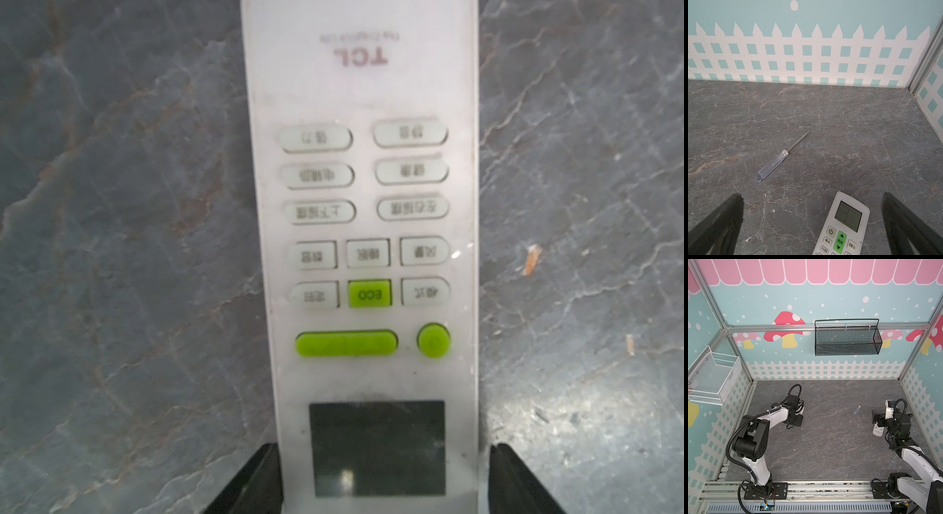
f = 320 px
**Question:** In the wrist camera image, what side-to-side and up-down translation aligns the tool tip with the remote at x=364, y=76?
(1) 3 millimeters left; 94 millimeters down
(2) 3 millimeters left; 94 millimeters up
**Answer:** (2) 3 millimeters left; 94 millimeters up

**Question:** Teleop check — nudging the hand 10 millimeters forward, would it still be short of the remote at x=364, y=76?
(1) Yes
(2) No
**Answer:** (1) Yes

